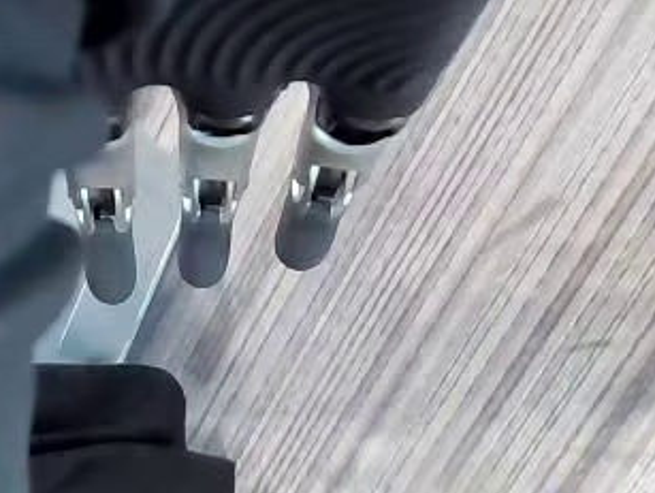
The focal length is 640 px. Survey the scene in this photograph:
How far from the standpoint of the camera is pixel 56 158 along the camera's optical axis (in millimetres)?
46

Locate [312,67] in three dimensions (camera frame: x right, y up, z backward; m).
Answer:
(-0.002, 0.022, -0.086)

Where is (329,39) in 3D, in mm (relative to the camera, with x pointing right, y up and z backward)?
(0, 23, -78)

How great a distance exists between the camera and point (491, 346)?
1.606 feet

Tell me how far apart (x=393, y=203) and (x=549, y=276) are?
12.0 centimetres

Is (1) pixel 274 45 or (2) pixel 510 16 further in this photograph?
(2) pixel 510 16

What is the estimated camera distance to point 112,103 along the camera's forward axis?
7.0cm

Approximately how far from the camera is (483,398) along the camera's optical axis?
1.581ft

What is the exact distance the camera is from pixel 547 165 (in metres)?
0.515

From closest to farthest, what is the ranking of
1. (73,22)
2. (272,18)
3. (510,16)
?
(73,22) → (272,18) → (510,16)

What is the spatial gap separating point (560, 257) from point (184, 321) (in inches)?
11.22

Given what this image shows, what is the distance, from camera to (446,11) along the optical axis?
8.1cm

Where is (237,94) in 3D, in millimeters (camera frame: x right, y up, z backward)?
(-12, 20, -88)

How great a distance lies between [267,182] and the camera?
55.8 cm

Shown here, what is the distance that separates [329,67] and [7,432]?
60mm

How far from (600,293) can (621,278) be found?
0.016 meters

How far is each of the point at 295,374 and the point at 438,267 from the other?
0.435 ft

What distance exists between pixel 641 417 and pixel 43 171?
1.595ft

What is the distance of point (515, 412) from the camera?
475 mm

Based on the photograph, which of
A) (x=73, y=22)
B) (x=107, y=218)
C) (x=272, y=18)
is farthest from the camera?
(x=107, y=218)

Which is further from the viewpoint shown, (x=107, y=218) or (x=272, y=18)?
(x=107, y=218)

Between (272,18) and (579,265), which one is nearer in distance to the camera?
(272,18)

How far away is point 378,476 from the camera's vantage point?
479mm
